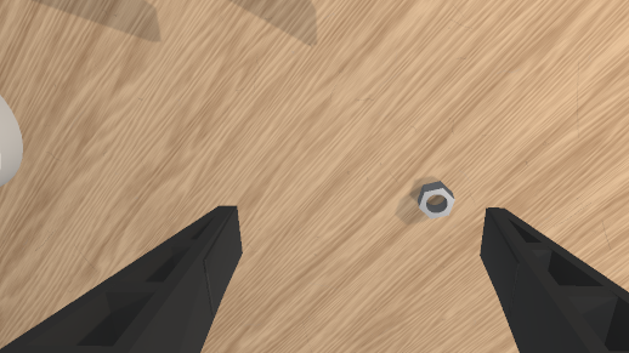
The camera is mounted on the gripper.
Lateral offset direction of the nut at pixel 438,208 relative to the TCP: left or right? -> Right.
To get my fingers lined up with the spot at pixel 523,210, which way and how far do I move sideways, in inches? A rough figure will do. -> 4 inches right.
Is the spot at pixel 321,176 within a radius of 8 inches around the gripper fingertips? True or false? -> True.
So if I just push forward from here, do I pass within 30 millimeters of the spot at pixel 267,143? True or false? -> False.
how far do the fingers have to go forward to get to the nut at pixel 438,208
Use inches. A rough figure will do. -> About 5 inches.
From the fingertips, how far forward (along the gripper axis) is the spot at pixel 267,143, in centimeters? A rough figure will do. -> About 13 centimeters.
